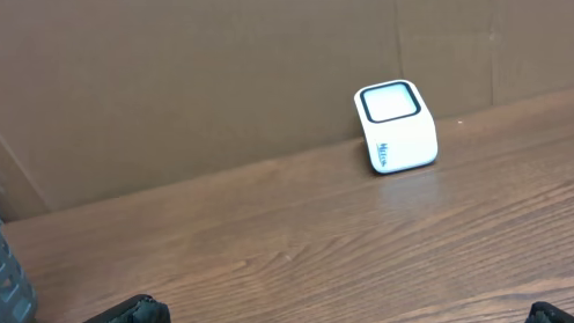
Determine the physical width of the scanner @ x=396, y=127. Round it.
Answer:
9 cm.
